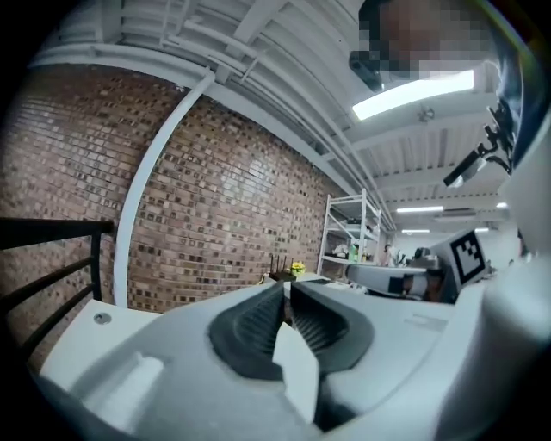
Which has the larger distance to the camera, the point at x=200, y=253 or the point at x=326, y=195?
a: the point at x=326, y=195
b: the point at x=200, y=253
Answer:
a: the point at x=326, y=195
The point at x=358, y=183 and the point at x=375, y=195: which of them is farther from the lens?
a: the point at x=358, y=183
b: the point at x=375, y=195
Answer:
b: the point at x=375, y=195
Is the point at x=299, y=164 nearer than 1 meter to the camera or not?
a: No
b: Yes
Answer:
a: No
